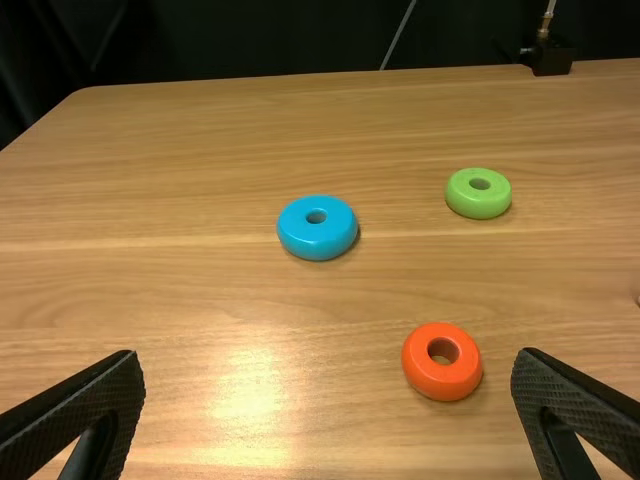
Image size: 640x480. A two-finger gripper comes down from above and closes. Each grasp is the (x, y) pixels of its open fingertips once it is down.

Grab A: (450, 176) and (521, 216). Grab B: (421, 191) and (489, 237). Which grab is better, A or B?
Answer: A

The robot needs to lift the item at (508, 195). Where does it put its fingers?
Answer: [[432, 190], [523, 208]]

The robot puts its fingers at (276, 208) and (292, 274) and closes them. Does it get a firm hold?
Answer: No

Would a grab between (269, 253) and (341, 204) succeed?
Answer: Yes

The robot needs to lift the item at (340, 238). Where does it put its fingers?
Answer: [[265, 238], [370, 228]]

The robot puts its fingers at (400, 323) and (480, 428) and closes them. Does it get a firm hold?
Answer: Yes

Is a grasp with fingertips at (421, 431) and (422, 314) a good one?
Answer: Yes

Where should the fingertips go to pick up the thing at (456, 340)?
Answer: [[384, 349], [499, 390]]

